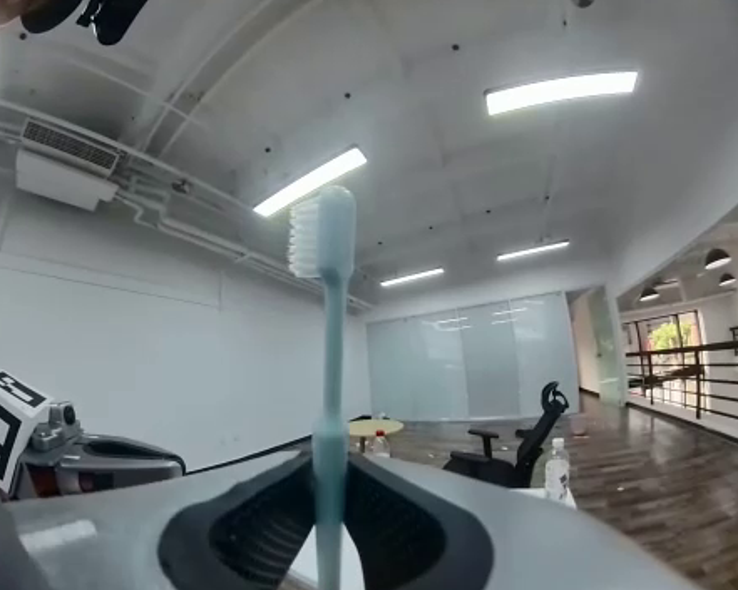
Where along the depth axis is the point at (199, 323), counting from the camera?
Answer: 2.43 m.
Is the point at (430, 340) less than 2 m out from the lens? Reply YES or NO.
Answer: NO.
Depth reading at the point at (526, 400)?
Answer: 3.90 m.
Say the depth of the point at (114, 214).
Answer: 1.78 m.
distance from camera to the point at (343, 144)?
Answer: 2.50 m.
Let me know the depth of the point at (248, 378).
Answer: 2.80 m.
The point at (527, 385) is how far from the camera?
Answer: 3.97 m.
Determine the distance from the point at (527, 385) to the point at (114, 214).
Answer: 6.26 m.
